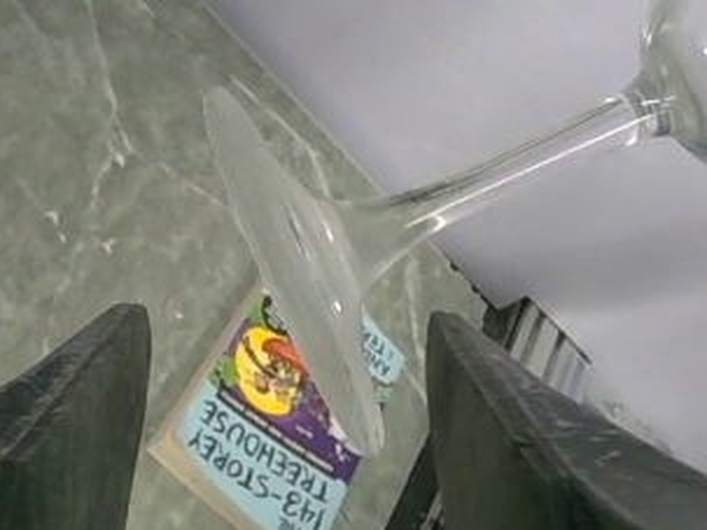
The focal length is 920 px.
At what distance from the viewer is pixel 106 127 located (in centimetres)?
65.1

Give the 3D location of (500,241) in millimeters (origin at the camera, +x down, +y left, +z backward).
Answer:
(-23, -135, -856)

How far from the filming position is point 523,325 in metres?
0.868

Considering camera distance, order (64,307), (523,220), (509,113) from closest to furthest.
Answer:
(64,307) → (509,113) → (523,220)

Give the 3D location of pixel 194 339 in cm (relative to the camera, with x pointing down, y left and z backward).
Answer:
(5.0, 10.9, -62.3)

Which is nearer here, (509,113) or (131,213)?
(131,213)

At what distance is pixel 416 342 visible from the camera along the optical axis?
769 mm

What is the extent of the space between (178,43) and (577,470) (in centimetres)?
70.0

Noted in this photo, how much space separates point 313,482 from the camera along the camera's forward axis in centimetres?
61.3

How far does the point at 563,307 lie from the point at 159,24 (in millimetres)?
449

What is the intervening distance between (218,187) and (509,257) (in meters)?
0.305

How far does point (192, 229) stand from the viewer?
663mm

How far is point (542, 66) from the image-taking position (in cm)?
73.8

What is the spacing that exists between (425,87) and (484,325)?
0.737 feet

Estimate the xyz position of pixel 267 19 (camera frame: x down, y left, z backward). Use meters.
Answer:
(-0.223, 0.079, -0.815)

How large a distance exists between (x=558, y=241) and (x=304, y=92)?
269 mm

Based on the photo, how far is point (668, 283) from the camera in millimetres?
812

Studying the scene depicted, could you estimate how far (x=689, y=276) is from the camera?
2.626ft

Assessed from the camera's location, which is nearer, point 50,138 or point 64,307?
point 64,307

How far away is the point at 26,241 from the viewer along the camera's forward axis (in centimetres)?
57.0

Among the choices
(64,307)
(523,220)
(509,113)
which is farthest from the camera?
(523,220)

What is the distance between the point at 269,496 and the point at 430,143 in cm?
37.0
